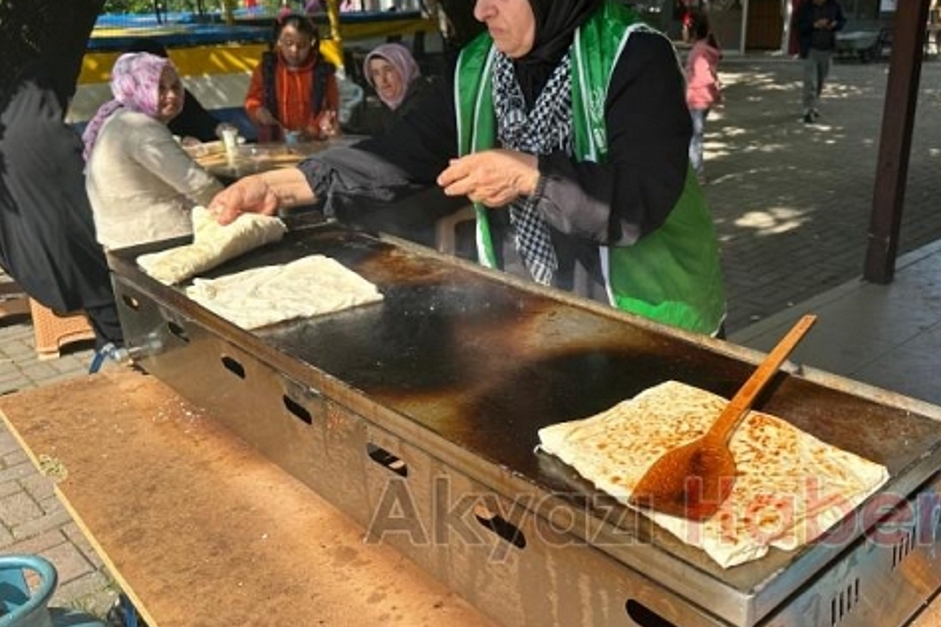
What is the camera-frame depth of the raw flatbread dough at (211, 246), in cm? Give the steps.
Edges: (148, 275), (280, 218)
Physical size across the view ≈ 36.5 cm
Size in pixels = √((280 - 148)² + (275 - 218)²) = 144 px
Focal length ≈ 870 px
Distance = focal length × physical size / size in pixels = 870 × 36.5 / 144 = 220.5 cm
